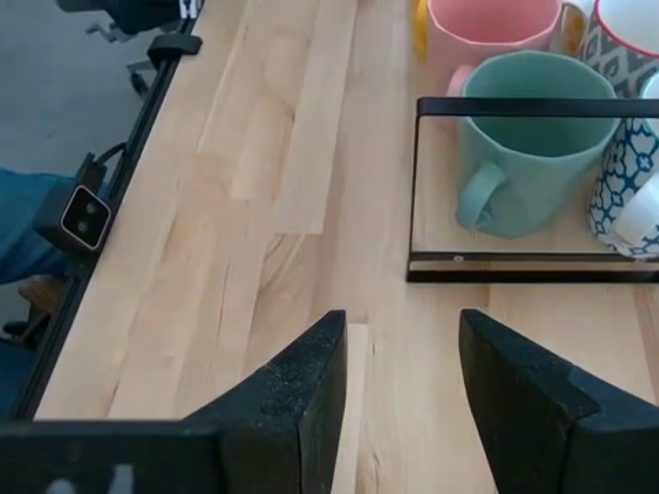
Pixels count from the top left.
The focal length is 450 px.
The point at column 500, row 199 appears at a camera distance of 267mm.
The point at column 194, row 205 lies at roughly 419mm from the camera.
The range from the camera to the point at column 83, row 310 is 380mm.
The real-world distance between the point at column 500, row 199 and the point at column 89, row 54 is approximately 2068mm.
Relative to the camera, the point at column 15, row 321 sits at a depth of 1179mm.
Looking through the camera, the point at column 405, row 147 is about 422mm away.
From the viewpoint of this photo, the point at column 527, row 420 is 68mm away.
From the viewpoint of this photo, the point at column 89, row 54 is 1869mm away.
